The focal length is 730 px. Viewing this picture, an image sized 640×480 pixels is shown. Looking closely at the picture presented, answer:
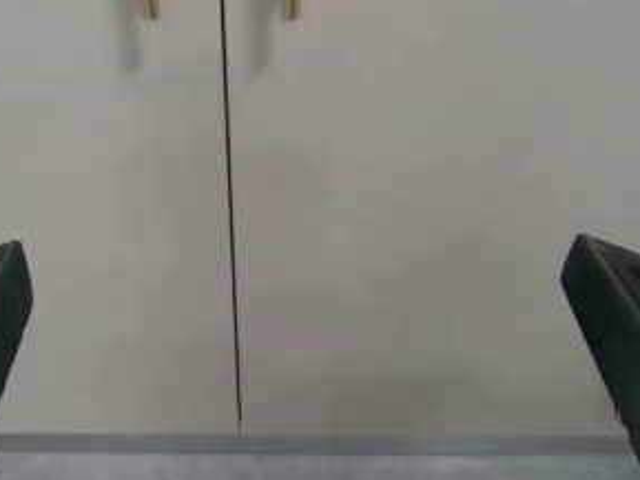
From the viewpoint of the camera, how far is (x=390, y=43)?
0.481 meters

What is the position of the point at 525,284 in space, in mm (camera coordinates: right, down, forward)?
(171, 38, 631)

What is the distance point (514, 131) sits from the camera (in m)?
0.533

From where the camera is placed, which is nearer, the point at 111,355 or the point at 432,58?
the point at 432,58

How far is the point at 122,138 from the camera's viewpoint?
50.7cm

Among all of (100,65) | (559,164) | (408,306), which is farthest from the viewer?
(408,306)

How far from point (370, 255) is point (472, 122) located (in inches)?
5.31

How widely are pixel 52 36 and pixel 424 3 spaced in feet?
0.760

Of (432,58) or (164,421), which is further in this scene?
(164,421)

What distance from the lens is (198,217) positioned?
559 mm

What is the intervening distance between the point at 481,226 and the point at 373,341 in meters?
0.152

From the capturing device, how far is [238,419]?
2.405ft

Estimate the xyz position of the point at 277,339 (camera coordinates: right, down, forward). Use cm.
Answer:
(-3.9, 9.0, 65.7)

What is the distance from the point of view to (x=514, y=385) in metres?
0.721

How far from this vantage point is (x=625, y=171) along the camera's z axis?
1.847 feet

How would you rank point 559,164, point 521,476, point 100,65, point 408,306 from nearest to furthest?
point 100,65
point 559,164
point 408,306
point 521,476

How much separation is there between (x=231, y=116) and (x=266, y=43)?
0.188 ft

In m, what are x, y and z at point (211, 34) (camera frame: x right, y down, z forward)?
(-0.069, -0.129, 0.464)

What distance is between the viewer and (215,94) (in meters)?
0.492

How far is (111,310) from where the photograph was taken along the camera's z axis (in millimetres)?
616

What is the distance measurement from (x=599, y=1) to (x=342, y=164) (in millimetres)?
190

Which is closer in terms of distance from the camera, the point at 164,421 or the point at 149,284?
the point at 149,284

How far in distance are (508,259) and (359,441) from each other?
0.342 m
